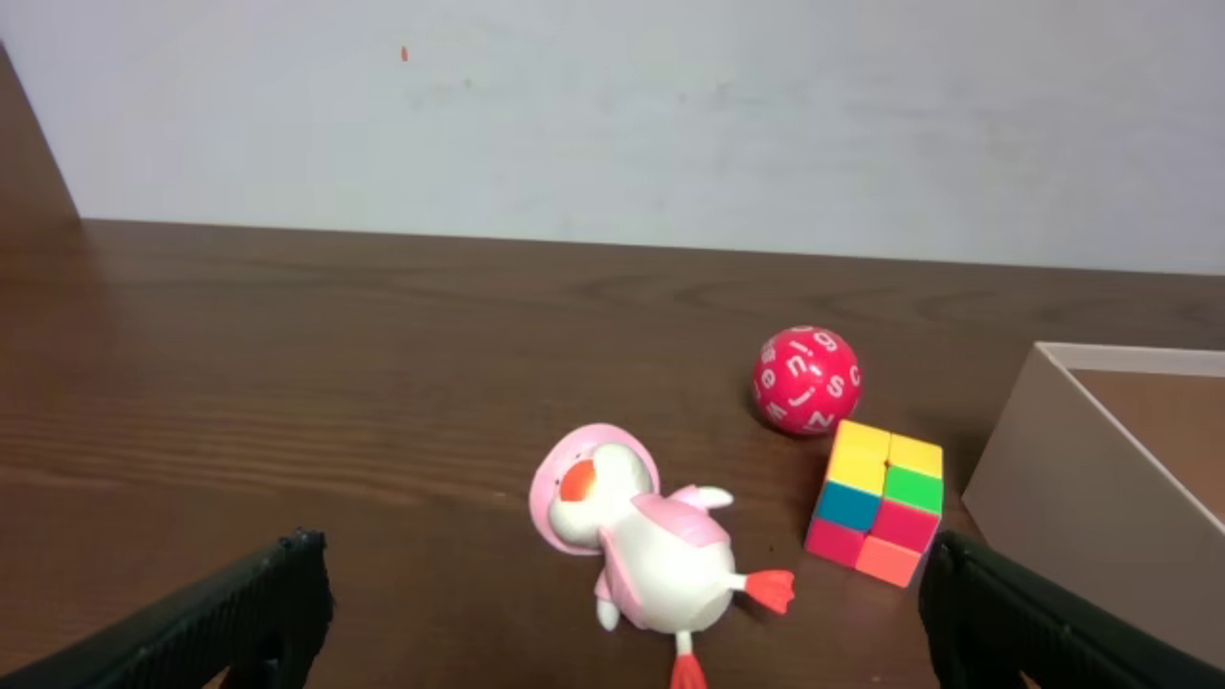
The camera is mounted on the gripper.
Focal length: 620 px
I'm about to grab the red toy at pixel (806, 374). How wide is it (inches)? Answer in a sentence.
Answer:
The span of the red toy at pixel (806, 374) from edge to edge is 2.3 in.
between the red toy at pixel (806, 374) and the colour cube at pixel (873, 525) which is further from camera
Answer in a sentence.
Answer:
Looking at the red toy at pixel (806, 374) and the colour cube at pixel (873, 525), the one further back is the red toy.
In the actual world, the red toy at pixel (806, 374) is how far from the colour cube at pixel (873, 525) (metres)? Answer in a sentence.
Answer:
The colour cube at pixel (873, 525) lies at a distance from the red toy at pixel (806, 374) of about 0.094 m.
